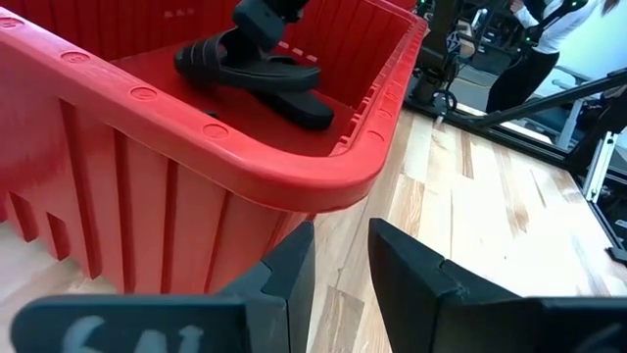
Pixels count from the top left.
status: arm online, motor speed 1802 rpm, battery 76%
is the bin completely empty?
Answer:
no, there's black footwear inside it.
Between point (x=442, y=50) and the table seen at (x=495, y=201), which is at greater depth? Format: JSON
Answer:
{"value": "point (x=442, y=50)"}
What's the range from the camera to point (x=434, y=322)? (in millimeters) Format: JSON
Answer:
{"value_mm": 61}
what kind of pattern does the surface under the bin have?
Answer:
light wood grain planks
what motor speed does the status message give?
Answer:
the motor speed is 1802 rpm.
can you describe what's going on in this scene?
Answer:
a red plastic bin with black slide sandals in it sits on a light wood surface, and a dark gripper is reaching in at the top. the dark jaws of the camera's own gripper are at the bottom of the view. in the background there's a person in a white top and dark pants near some black metal framing.
